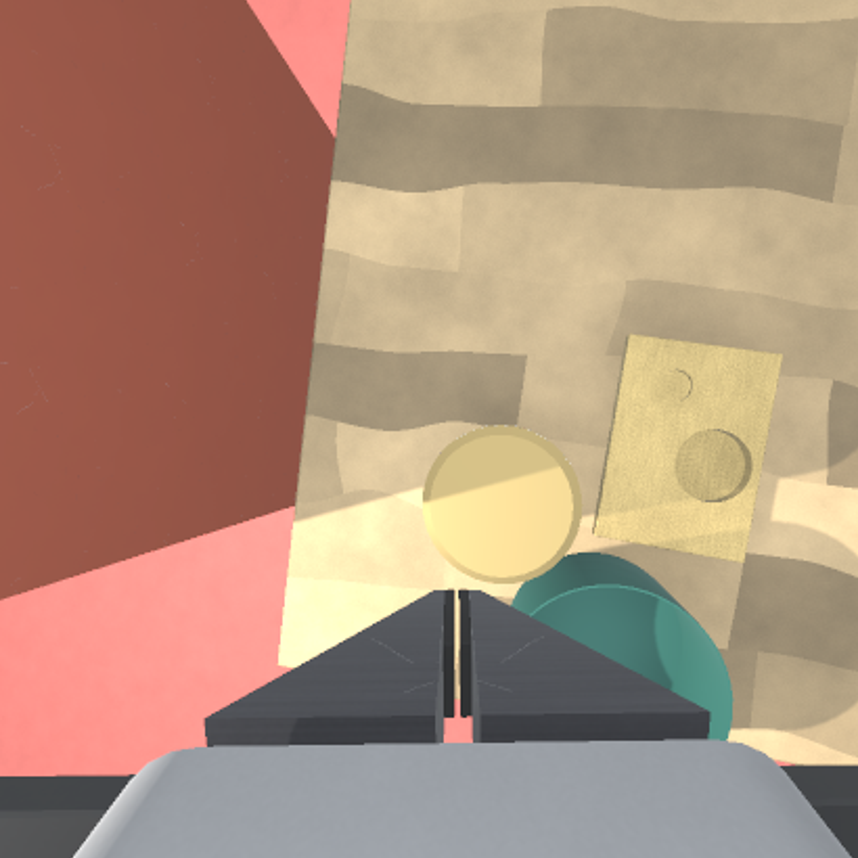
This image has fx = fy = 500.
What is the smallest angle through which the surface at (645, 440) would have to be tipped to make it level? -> About 0 degrees
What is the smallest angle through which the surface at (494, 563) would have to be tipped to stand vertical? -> About 89 degrees
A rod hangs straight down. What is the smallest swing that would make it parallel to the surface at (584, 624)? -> About 90 degrees
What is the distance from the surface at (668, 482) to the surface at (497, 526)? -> About 6 inches
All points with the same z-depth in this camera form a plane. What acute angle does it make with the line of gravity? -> About 79 degrees
